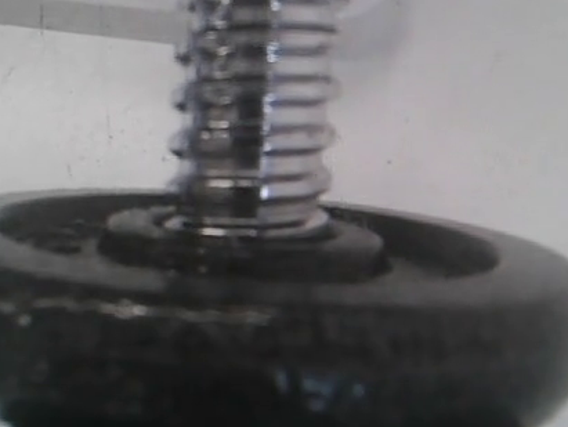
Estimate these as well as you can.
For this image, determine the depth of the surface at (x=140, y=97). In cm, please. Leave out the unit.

19.7

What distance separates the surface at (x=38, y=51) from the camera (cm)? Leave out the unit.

19.6

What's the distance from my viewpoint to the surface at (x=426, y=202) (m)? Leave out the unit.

0.199

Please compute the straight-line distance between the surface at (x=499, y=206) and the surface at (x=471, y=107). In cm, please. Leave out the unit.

3.1

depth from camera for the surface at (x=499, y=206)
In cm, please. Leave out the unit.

20.1

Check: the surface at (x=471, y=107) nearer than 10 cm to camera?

No

